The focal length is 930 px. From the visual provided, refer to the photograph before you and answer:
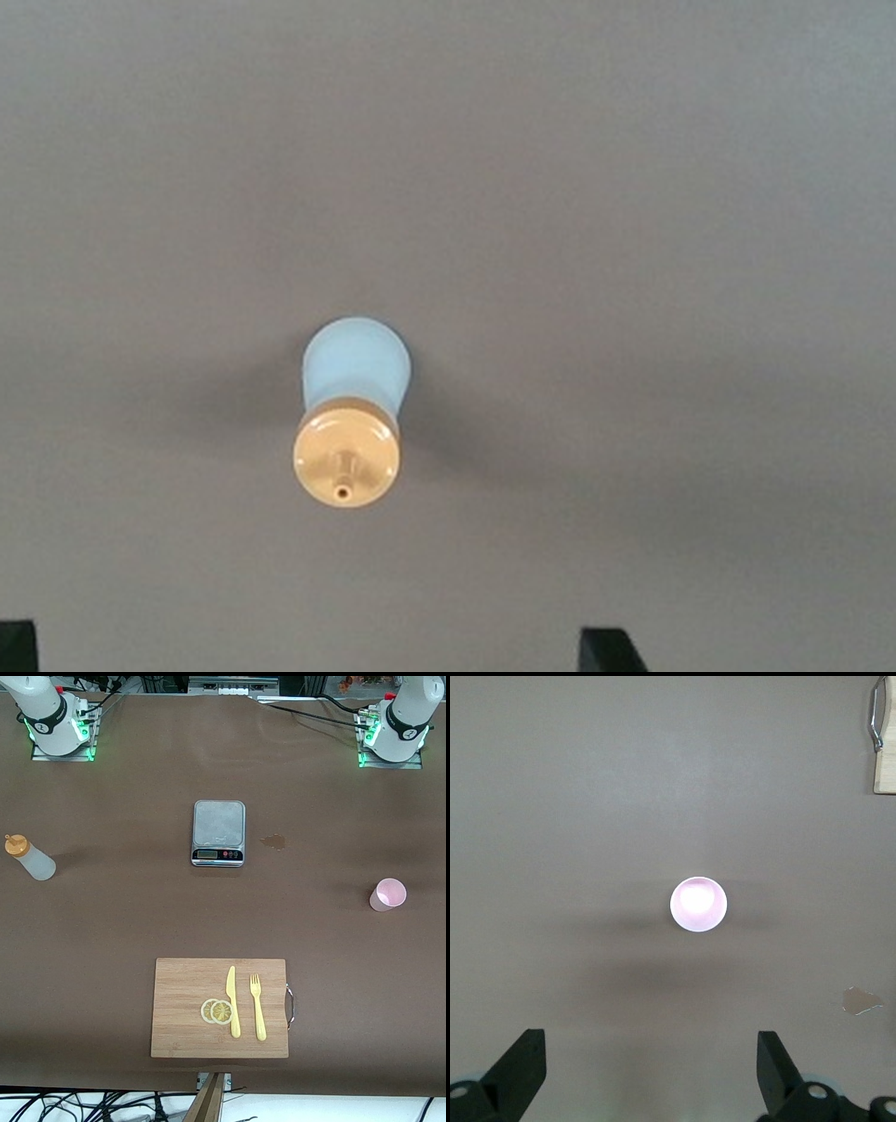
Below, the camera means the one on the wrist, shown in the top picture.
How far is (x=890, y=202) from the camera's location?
1.993 ft

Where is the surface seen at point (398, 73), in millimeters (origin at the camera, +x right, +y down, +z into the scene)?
(-32, -163, 567)

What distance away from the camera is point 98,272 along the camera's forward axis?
58.5 cm

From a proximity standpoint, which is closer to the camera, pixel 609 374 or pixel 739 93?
pixel 739 93

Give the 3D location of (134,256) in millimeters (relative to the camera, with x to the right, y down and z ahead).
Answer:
(-203, -51, 584)

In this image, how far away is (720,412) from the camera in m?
0.637

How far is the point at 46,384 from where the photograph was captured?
23.71 inches

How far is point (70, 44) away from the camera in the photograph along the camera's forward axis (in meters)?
0.548

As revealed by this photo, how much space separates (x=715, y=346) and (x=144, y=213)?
0.382m

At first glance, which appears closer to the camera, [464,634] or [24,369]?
[24,369]

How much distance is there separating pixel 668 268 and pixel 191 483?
349 mm

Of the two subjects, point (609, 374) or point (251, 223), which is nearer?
point (251, 223)

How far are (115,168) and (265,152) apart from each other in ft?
0.317

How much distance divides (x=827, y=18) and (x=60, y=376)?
21.22 inches

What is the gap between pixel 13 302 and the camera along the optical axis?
1.925 ft

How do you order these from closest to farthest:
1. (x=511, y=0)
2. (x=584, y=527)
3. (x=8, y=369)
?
(x=511, y=0) → (x=8, y=369) → (x=584, y=527)

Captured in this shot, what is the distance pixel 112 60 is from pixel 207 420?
0.239m

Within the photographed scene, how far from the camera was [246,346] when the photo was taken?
1.983ft

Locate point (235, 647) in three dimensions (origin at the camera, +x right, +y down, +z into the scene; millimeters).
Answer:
(-154, 224, 661)

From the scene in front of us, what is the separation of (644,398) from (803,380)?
10.7 cm

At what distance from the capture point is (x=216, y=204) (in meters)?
0.579

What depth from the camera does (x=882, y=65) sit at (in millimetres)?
586

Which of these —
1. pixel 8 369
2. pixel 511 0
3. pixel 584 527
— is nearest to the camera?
pixel 511 0
